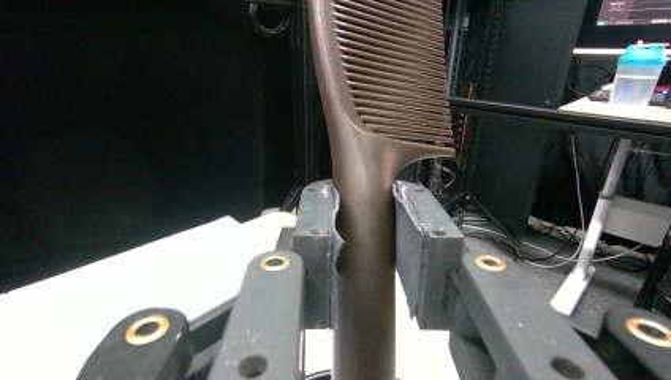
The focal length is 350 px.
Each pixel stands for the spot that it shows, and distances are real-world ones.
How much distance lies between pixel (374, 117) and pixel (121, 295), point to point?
Straight line: 35.4 centimetres.
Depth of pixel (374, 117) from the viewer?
It's roughly 10.2 centimetres from the lens.
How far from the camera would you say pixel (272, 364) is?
Looks like 4.6 centimetres.
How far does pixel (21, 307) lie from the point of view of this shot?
Depth: 32.4 centimetres.
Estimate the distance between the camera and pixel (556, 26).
Roughly 117.4 centimetres.
